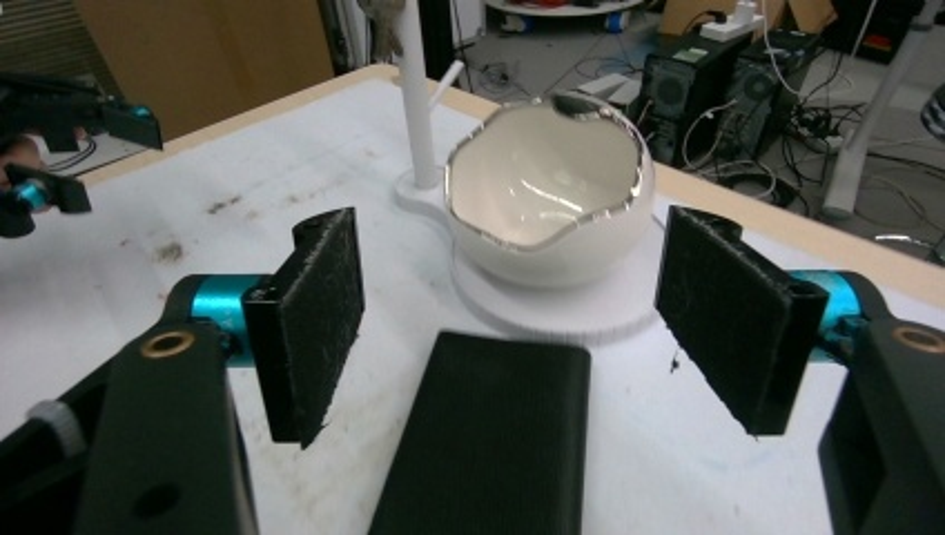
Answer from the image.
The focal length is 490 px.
depth at the white egg-shaped bowl at [549, 170] - 36 cm
width (the white egg-shaped bowl at [549, 170]) - 12 cm
